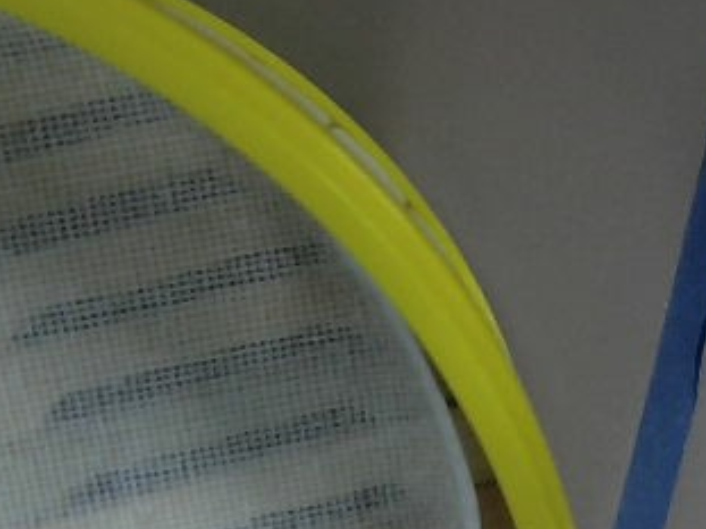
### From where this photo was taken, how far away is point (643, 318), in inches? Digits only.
7.8

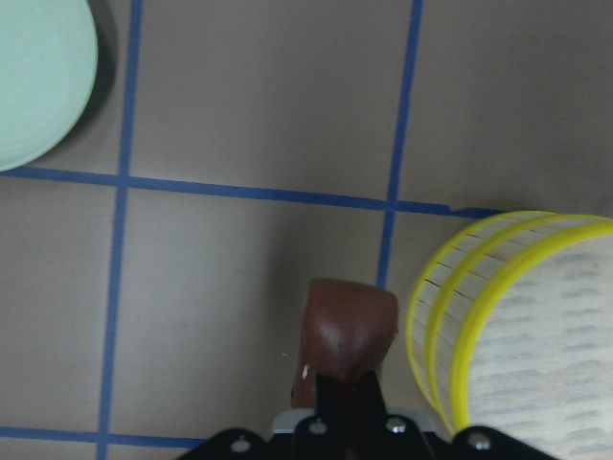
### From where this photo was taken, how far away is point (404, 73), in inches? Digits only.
15.8

